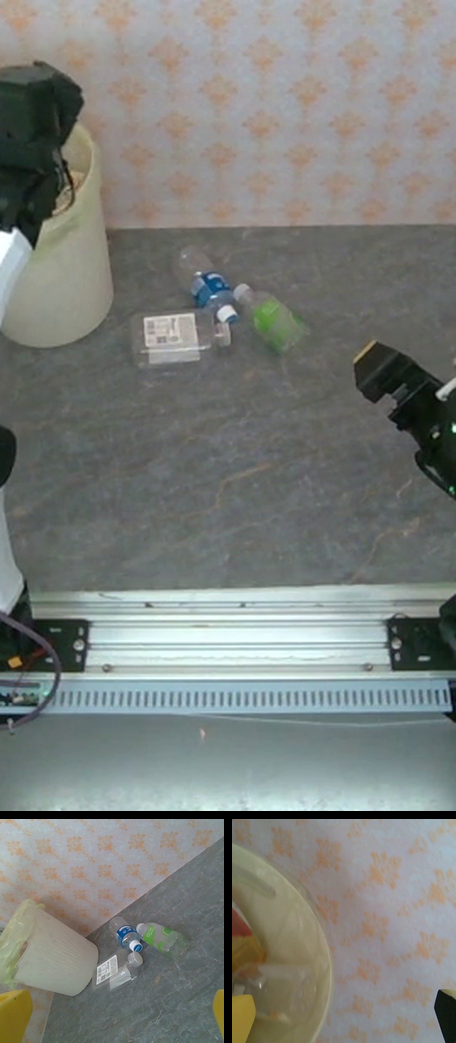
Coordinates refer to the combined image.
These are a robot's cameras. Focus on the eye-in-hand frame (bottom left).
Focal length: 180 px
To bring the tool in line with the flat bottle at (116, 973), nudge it left.
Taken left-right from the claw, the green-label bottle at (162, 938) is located 9.1 cm to the right.
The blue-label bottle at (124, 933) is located 43.1 cm from the end effector's fingertips.
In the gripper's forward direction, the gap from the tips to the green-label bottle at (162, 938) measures 29.3 cm.
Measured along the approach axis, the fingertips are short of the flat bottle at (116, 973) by 31.3 cm.
